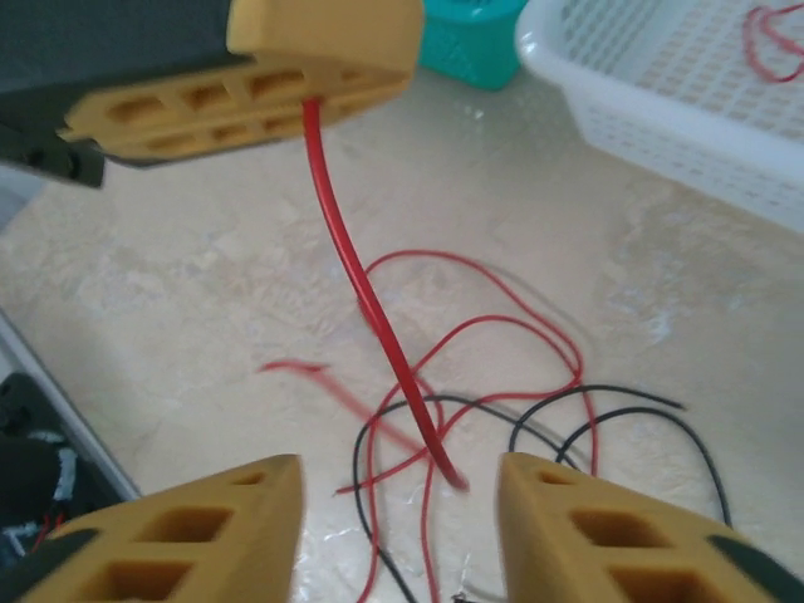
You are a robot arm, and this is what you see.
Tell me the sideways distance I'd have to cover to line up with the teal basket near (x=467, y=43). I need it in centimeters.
right by 4.0 cm
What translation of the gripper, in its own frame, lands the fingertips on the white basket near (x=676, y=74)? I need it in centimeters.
right by 18.8 cm, up by 5.8 cm, forward by 30.8 cm
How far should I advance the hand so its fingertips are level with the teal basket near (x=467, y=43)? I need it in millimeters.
288 mm
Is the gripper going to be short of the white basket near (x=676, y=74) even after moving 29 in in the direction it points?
no
